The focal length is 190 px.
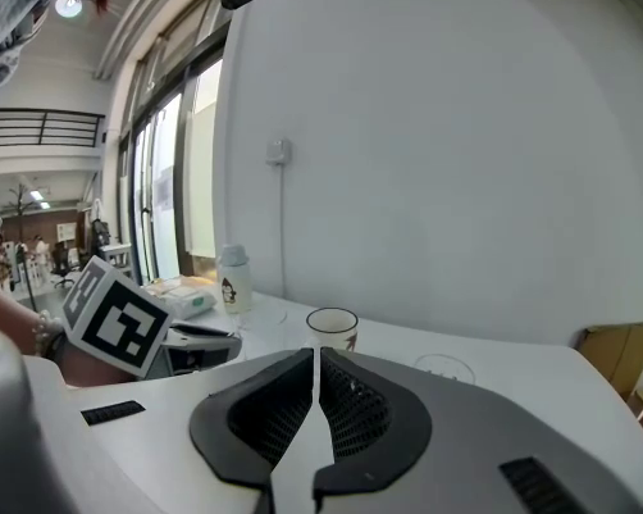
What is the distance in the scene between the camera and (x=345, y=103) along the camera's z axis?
1.667ft

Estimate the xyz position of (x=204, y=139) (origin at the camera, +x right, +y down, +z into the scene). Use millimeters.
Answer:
(-951, -967, 1280)

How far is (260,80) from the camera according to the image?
2.006 ft

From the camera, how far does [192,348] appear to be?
0.16m

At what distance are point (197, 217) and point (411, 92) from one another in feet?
5.39

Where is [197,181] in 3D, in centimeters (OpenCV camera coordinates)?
(-102.6, -63.2, 137.7)

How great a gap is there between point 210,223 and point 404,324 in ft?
4.71

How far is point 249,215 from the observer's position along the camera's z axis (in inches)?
28.91

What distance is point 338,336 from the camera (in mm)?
244

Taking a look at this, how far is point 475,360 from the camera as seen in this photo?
11.00 inches

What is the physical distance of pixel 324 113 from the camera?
21.31 inches

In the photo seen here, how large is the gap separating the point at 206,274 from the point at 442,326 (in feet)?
5.57

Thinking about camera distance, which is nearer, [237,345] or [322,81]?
[237,345]

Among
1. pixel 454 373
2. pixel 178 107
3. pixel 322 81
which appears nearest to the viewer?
pixel 454 373

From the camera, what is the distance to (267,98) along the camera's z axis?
0.61 m

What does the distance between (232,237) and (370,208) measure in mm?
591

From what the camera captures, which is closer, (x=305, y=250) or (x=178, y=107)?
(x=305, y=250)

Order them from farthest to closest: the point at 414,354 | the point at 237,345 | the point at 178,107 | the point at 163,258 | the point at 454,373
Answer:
the point at 163,258 → the point at 178,107 → the point at 414,354 → the point at 454,373 → the point at 237,345

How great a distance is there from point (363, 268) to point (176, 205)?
1801 millimetres

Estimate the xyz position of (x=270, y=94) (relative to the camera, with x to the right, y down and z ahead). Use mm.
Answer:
(-191, -634, 605)

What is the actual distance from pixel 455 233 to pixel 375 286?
0.27 meters

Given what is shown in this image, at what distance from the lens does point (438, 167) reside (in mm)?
443

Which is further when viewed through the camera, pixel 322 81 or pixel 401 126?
pixel 322 81
